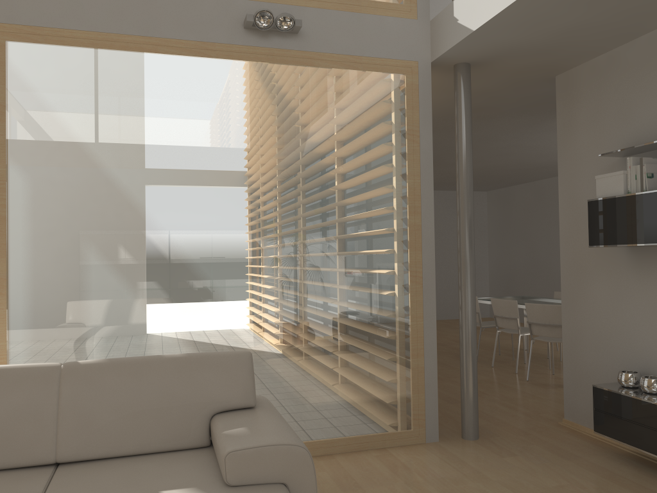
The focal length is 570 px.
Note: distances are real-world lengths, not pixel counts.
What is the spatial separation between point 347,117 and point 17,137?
6.70 feet

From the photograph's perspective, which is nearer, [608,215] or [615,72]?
[608,215]

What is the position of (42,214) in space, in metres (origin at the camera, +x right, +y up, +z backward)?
(-1.67, 0.19, -3.33)

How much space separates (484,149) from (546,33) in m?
3.93

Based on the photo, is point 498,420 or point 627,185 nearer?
point 627,185

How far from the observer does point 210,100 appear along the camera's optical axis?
3.63 metres

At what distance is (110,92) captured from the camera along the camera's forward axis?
3458 millimetres

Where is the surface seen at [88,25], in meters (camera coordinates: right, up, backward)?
(-1.45, 1.33, -3.43)

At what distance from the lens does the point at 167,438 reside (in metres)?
2.60

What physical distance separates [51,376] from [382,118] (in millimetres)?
2607

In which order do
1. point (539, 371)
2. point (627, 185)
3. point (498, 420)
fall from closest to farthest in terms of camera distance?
1. point (627, 185)
2. point (498, 420)
3. point (539, 371)

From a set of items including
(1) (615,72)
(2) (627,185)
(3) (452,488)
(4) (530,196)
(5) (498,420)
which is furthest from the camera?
(4) (530,196)

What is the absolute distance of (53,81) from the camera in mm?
3369

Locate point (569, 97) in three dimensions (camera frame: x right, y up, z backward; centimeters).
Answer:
(182, 112, -430)

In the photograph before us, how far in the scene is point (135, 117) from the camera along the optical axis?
350cm

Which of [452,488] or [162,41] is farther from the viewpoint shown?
[162,41]

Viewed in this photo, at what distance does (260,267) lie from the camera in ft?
12.1

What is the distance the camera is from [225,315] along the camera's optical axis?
3.62 m

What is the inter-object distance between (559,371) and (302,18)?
476cm

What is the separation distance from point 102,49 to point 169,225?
114cm

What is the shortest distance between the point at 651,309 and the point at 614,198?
0.76 metres

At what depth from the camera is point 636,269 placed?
3.71 meters

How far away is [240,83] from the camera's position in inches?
145
